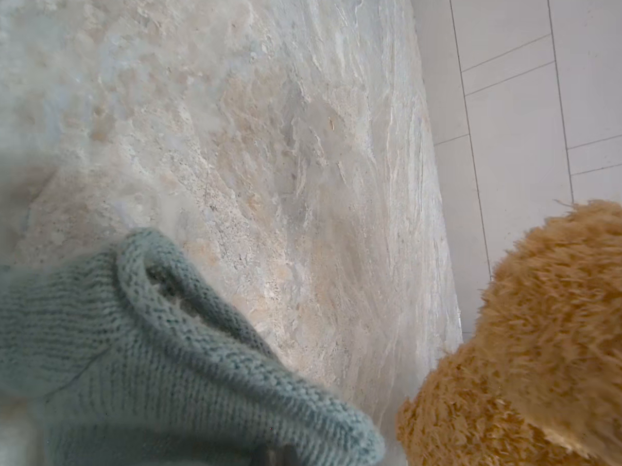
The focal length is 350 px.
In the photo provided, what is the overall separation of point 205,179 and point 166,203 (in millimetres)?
31

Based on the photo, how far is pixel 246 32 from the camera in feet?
0.822

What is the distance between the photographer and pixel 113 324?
0.295 ft

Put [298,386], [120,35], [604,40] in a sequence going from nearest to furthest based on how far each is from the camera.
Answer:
[298,386] < [120,35] < [604,40]

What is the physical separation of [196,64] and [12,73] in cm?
9.9

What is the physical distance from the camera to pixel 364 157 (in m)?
0.386

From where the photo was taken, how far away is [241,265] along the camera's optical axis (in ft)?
0.697

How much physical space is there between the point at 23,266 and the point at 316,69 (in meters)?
0.278

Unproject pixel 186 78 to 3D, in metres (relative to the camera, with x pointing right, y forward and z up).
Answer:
(-0.073, 0.199, 0.082)

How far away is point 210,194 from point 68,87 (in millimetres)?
81

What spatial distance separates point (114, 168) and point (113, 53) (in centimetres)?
5.4

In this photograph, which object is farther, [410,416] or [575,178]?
[575,178]

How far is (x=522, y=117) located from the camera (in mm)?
610

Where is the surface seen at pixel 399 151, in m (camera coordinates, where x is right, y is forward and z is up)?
(0.112, 0.480, 0.097)

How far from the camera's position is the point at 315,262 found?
0.280m

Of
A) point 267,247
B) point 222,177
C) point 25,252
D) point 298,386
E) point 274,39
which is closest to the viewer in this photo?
point 298,386

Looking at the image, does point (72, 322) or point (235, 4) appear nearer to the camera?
point (72, 322)

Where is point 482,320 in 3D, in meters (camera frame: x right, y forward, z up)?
(0.094, 0.200, -0.047)

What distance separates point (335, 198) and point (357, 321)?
109mm

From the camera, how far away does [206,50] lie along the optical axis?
21.6cm

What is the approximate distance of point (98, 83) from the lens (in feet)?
0.511

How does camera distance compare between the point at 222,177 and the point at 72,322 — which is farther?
the point at 222,177

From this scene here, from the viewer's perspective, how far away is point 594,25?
21.94 inches
